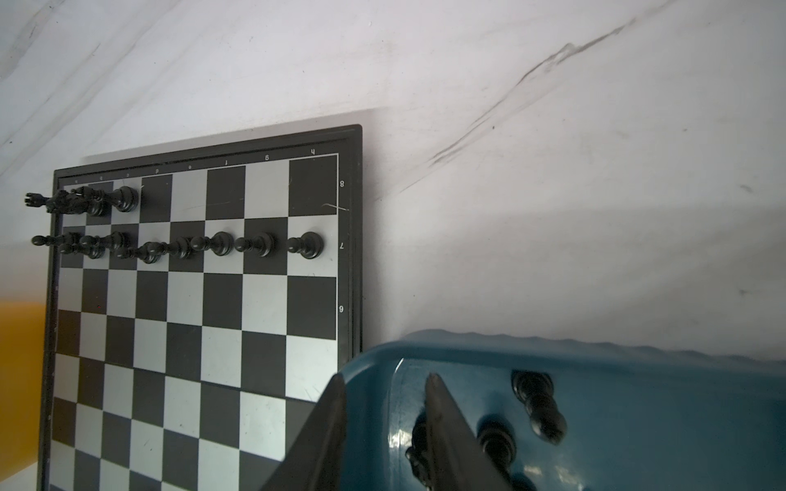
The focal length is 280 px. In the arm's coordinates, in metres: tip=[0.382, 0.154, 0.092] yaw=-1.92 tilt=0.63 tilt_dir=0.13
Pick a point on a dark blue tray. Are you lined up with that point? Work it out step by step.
Dark blue tray: pixel (638, 404)
Going straight down, the gripper lands at: (420, 329)
Error right in the picture ≈ 0.106 m
Error up in the picture ≈ -0.024 m
Picture right, in the arm's axes = (cos(yaw), sin(yaw)) = (cos(-1.92), sin(-1.92)) = (-0.342, -0.940)
Picture up, in the arm's axes = (-sin(yaw), cos(yaw)) = (0.940, -0.342)
Move = error right · picture right + error up · picture up = 0.106 · (-0.342, -0.940) + (-0.024) · (0.940, -0.342) = (-0.059, -0.091) m
New position = tip + move = (0.382, 0.154) + (-0.059, -0.091) = (0.323, 0.063) m
Length of the move = √((-0.059)² + (-0.091)²) = 0.108 m
Lined up (within 0.02 m)? 0.108 ≥ 0.02, so no
